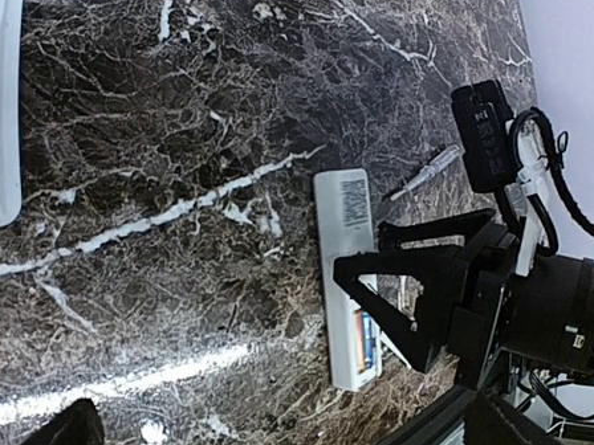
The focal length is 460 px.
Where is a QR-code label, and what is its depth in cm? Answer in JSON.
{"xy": [356, 203], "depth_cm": 29.1}
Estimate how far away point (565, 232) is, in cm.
70.3
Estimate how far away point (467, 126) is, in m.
0.20
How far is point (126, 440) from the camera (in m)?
0.20
